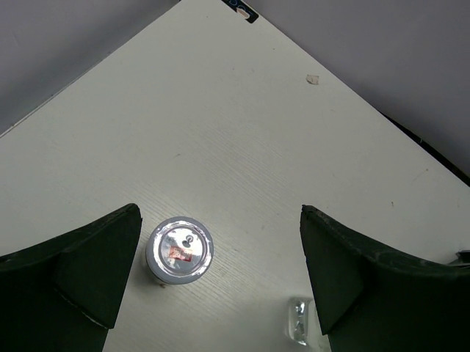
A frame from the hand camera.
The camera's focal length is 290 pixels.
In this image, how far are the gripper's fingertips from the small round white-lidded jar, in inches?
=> 5.0
